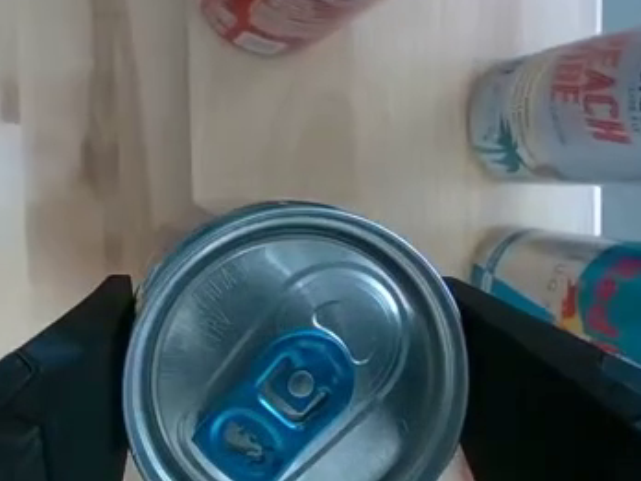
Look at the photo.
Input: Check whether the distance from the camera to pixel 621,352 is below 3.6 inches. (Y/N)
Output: N
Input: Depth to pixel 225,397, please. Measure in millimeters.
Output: Approximately 87 millimeters
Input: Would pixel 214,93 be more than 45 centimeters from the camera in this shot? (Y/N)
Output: N
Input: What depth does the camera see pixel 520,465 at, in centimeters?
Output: Approximately 8.3 centimeters
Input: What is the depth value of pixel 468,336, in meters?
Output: Approximately 0.094 meters
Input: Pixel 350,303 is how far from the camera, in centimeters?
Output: Approximately 9.1 centimeters
